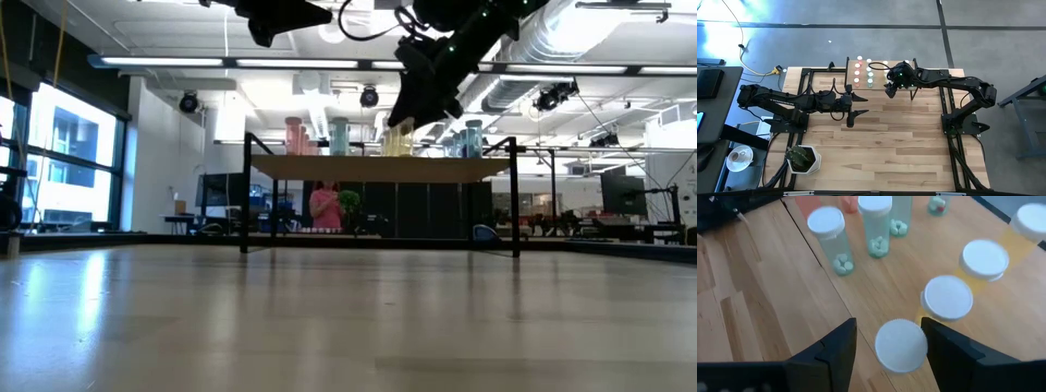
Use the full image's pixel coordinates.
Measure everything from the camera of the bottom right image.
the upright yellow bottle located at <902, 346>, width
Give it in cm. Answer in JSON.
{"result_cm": 2.5}
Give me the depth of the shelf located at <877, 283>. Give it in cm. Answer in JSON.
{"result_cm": 17.0}
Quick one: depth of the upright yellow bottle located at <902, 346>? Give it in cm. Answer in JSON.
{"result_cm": 8.3}
